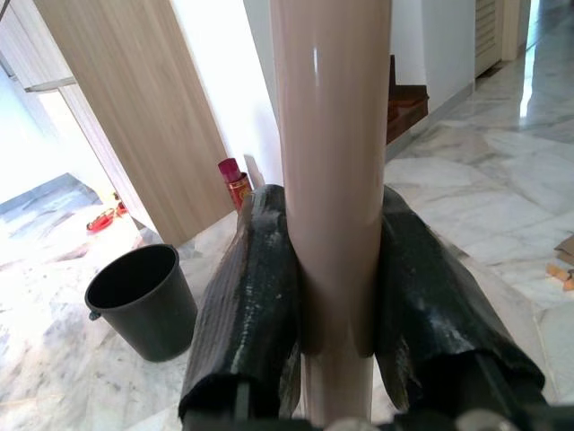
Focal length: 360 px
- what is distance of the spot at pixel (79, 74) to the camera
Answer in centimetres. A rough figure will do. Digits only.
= 123
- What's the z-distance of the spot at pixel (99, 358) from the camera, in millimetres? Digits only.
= 1205
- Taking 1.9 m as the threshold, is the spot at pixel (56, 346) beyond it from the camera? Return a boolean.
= false
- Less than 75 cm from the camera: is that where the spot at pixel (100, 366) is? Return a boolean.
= false
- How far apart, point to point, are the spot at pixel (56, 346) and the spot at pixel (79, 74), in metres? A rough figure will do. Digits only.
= 0.98
